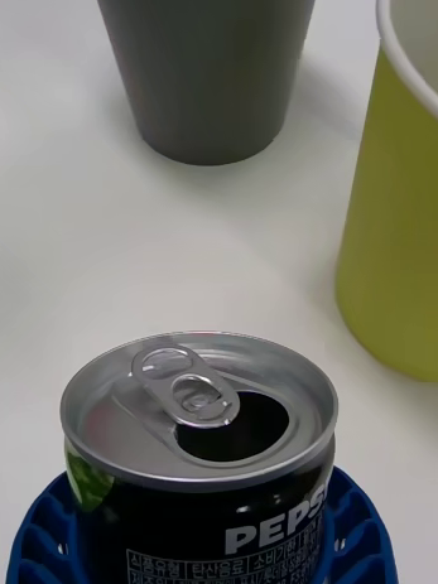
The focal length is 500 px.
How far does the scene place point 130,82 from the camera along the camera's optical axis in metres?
0.430

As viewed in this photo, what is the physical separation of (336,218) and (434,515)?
246mm

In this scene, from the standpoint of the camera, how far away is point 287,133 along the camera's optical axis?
499 mm

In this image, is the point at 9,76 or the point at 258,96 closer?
the point at 258,96

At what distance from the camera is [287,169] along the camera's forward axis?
1.559 feet

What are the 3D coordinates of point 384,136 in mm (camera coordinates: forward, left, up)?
(235, -77, 72)

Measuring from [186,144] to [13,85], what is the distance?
0.762 feet

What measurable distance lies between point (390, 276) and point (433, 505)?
15.8 centimetres

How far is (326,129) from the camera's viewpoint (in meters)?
0.500

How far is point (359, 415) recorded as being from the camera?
0.356 meters

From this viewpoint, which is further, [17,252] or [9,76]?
[9,76]

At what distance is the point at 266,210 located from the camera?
1.478 feet

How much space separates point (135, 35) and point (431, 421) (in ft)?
1.163

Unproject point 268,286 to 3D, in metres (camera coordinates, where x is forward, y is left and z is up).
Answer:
(0.410, -0.040, 0.004)

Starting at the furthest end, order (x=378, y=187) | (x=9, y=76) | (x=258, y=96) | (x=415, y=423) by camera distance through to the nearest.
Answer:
(x=9, y=76)
(x=258, y=96)
(x=415, y=423)
(x=378, y=187)

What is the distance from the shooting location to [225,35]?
35.2 cm

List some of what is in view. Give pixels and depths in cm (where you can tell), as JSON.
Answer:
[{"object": "yellow-green cup", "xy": [432, 240], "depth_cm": 24.1}, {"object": "can", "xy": [200, 402]}]

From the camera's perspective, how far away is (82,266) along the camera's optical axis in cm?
41.7
